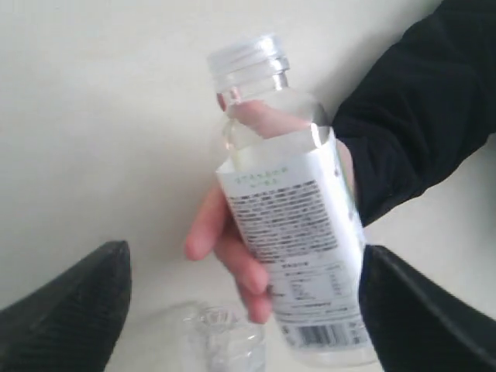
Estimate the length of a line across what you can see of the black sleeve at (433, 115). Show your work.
Physical size ≈ 12.5 cm
Edges: (381, 57), (468, 154)
Size in pixels = √((468 - 381)² + (154 - 57)²) = 130 px
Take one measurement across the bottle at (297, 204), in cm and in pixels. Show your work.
Physical size ≈ 5.5 cm
Edges: (237, 223), (348, 189)
Size in pixels = √((348 - 237)² + (223 - 189)²) = 116 px
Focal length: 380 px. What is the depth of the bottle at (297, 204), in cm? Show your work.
Distance = focal length × physical size / size in pixels = 380 × 5.5 / 116 = 18.0 cm
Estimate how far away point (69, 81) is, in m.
0.26
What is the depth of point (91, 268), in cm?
9.5
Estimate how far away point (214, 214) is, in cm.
20.2
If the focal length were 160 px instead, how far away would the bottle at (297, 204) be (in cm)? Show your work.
Distance = focal length × physical size / size in pixels = 160 × 5.5 / 116 = 7.6 cm
